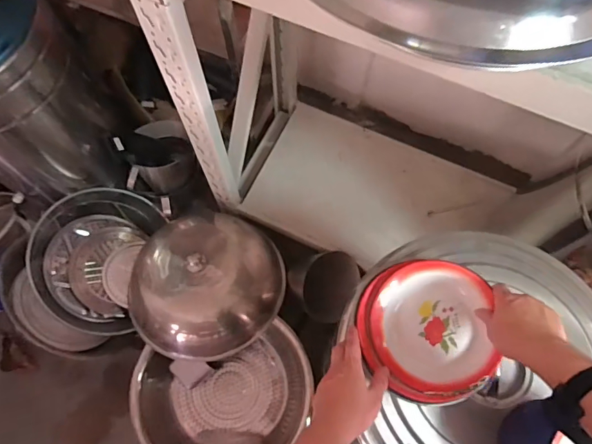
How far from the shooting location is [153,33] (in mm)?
782

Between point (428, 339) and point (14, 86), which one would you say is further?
point (14, 86)

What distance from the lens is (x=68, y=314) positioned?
136.8cm

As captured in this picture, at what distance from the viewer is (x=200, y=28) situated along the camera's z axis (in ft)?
3.873

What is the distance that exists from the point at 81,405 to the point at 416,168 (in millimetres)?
1438

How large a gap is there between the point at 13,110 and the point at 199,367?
36.21 inches

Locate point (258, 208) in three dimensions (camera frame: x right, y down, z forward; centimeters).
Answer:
(-13.7, -5.0, 155.4)

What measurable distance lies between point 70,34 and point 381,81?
1237 millimetres

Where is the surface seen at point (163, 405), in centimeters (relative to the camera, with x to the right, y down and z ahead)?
(-43.3, 60.0, 136.2)

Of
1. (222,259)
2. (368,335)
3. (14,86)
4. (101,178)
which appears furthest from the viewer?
(101,178)

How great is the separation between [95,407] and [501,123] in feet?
5.893

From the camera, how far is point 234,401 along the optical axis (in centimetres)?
144.2

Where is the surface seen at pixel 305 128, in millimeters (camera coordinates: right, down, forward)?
(36, -348, 1590)

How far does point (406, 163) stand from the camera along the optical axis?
1.527 m

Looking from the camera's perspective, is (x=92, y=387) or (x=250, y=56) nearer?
(x=250, y=56)

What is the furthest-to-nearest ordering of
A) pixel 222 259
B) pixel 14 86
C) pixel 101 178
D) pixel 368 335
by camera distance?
pixel 101 178
pixel 222 259
pixel 14 86
pixel 368 335

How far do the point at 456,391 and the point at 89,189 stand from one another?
4.479 feet

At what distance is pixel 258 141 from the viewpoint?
165.3cm

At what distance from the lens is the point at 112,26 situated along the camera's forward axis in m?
1.487

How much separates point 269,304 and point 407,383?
0.811m

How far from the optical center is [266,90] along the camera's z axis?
161.0cm

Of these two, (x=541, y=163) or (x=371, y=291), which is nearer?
(x=371, y=291)

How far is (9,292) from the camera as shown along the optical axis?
1251mm
